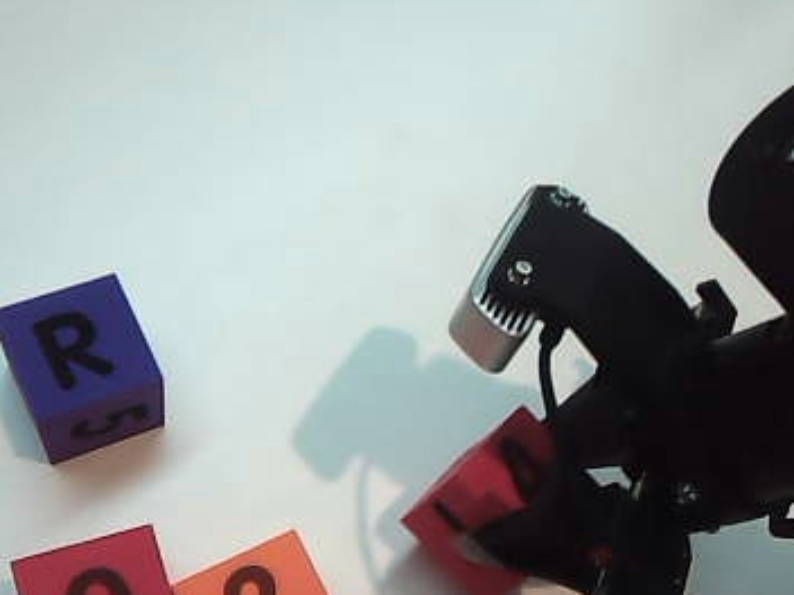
Input: 2 cm wide hole, the blue block @ (75, 350) pass or not
Output: no
Input: For this image, determine the depth of the red foam cube @ (492, 478).
Output: 39.0 cm
Input: Let me know the depth of the blue block @ (75, 350).
Output: 39.9 cm
